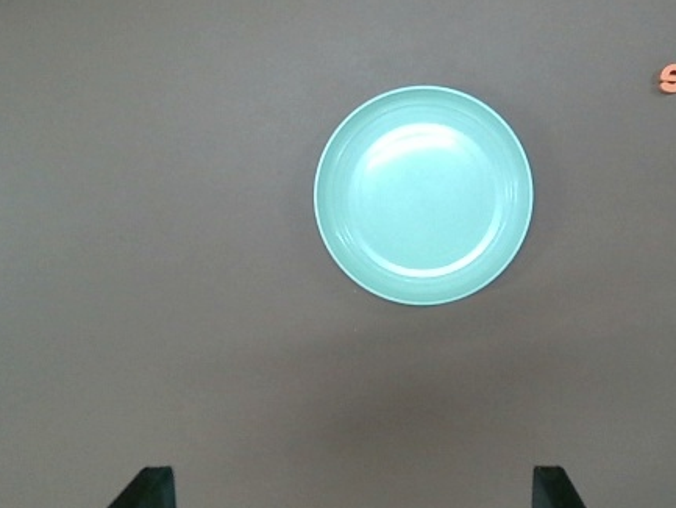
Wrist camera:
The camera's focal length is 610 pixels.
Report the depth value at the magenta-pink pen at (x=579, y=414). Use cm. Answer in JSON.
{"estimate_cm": null}
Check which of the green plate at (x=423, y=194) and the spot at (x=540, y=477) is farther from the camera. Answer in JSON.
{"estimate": "green plate at (x=423, y=194)"}
